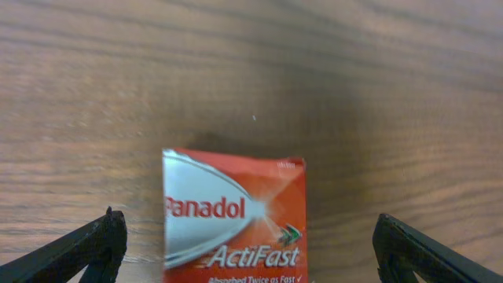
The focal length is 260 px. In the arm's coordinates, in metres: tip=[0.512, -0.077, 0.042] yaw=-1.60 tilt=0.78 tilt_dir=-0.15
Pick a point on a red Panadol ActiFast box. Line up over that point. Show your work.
Red Panadol ActiFast box: at (234, 216)
Where the gripper would land: (244, 233)
Gap right in the image ≈ -0.004 m
Gap up in the image ≈ 0.007 m
Image right, in the arm's axes = (cos(yaw), sin(yaw)) = (cos(-1.60), sin(-1.60)) = (-0.029, -1.000)
Image up, in the arm's axes = (-sin(yaw), cos(yaw)) = (1.000, -0.029)
Move = gap right × image right + gap up × image up = -0.004 × (-0.029, -1.000) + 0.007 × (1.000, -0.029) = (0.007, 0.004) m
New position = tip + move = (0.512, -0.077) + (0.007, 0.004) = (0.519, -0.073) m
Length of the move = √(0.007² + 0.004²) = 0.008 m
Lined up to begin with (within 0.02 m)? 0.008 < 0.02, so yes
